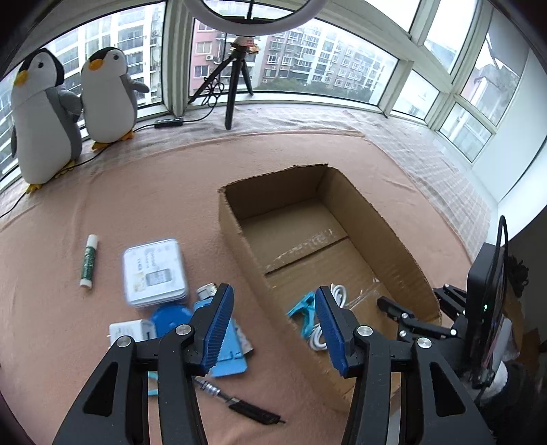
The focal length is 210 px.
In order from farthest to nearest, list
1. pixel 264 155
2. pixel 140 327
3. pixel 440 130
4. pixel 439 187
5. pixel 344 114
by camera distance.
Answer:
pixel 440 130
pixel 344 114
pixel 439 187
pixel 264 155
pixel 140 327

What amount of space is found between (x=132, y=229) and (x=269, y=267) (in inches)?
7.34

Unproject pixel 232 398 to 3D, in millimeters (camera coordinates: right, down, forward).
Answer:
(-39, 155, 150)

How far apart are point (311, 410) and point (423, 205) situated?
0.473 meters

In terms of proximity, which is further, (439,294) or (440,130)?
(440,130)

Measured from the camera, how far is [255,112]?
0.485 metres

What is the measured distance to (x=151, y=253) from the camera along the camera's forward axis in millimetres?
198

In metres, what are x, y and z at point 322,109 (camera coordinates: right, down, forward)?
(0.163, -0.419, 0.611)

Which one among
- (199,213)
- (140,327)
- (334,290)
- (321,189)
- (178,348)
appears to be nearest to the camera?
(178,348)

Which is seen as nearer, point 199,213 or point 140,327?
point 140,327

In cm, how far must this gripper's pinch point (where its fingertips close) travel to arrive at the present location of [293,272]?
11.4

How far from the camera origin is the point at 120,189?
0.866 ft

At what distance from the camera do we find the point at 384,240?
0.809 feet

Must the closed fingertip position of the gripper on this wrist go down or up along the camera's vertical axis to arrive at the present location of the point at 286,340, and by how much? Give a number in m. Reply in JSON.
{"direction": "down", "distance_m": 0.066}

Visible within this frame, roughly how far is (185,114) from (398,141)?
70.5 cm

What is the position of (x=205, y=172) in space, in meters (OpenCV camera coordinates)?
(-0.112, -0.099, 0.318)

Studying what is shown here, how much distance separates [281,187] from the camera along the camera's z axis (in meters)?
0.266

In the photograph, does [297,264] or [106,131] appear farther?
[106,131]

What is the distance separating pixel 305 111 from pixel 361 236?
464mm

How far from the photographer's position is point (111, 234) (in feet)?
0.722

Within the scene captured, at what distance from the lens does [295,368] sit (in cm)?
18.3

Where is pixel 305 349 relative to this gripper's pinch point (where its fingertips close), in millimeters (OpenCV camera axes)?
(24, 54, 12)

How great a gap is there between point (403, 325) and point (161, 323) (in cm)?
24.7

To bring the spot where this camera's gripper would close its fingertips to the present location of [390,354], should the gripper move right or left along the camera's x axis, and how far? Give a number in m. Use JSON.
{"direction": "right", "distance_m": 0.042}

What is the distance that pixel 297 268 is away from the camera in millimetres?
246

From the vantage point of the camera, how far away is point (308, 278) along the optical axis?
0.794ft

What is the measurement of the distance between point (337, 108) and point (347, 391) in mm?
814
